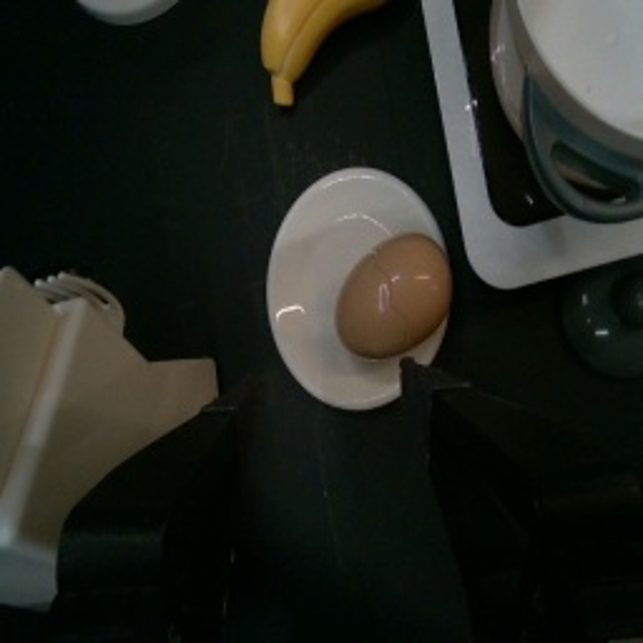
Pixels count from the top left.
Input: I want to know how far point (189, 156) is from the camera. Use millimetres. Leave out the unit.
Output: 225
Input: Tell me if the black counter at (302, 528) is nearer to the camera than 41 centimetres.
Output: yep
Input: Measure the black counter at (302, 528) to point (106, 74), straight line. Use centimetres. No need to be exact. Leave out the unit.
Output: 23
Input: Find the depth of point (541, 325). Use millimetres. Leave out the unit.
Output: 190
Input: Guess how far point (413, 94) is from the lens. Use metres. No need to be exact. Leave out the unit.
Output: 0.20
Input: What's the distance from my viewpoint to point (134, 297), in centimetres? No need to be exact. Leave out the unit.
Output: 23
